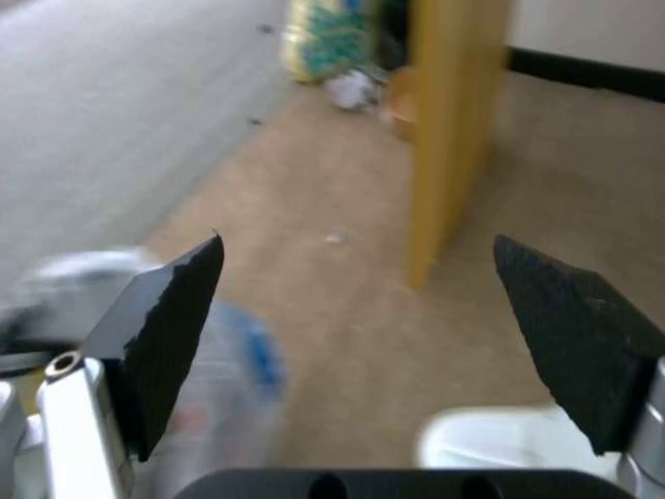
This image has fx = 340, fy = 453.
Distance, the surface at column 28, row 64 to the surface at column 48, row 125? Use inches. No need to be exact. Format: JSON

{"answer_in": 23}

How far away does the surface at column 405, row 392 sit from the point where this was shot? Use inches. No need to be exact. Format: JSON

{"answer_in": 20}

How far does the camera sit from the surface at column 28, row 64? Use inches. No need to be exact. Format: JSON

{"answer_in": 59}

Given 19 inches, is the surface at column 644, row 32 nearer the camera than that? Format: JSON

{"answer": false}

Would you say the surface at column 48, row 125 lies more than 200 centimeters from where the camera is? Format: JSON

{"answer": false}

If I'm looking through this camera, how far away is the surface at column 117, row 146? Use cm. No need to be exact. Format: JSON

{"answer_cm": 102}

